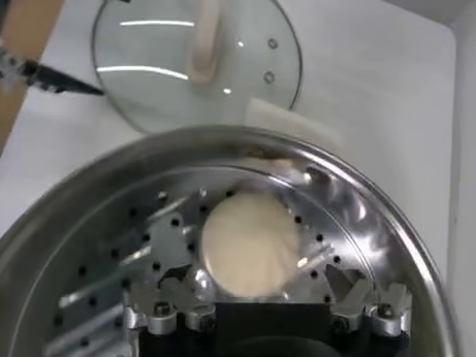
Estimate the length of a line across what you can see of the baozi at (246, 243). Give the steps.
Real span ≈ 7.5 cm
Edge pixels: (199, 243), (302, 243)
Apparent span = 302 - 199 = 103 px
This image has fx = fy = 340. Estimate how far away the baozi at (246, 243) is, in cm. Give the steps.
Depth = focal length * real span / apparent span = 340 * 7.5 / 103 = 24.8 cm
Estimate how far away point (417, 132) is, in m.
0.513
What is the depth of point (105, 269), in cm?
24.8
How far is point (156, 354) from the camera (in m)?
0.129
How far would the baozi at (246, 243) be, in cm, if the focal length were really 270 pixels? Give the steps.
Depth = focal length * real span / apparent span = 270 * 7.5 / 103 = 19.7 cm
